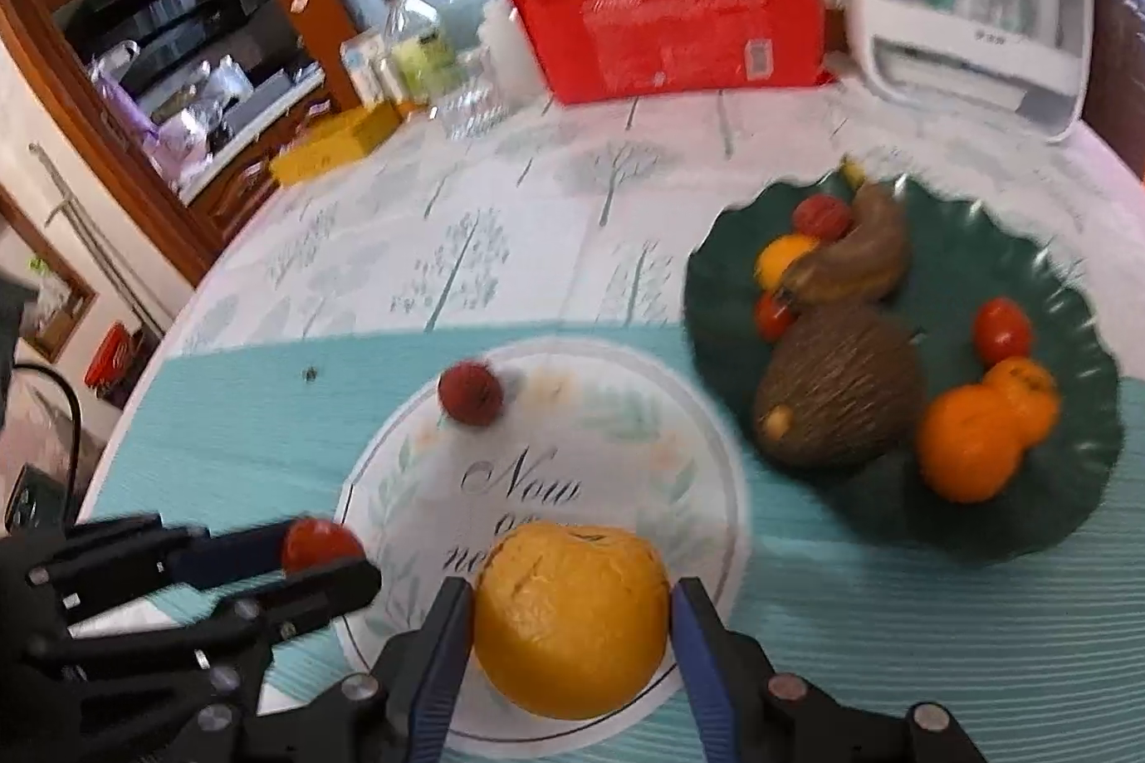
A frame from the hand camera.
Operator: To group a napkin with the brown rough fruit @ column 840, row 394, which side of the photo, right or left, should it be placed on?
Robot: right
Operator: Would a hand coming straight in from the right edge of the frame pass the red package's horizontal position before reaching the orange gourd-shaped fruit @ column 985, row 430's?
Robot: no
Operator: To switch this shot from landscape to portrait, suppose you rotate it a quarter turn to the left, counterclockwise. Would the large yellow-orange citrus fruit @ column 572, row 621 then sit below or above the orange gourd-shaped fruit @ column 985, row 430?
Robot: below
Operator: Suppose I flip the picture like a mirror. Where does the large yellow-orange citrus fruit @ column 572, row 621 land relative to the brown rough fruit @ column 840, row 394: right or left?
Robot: right
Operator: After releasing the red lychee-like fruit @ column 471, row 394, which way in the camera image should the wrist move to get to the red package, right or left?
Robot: right
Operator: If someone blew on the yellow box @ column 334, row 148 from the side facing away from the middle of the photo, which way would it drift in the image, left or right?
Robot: right
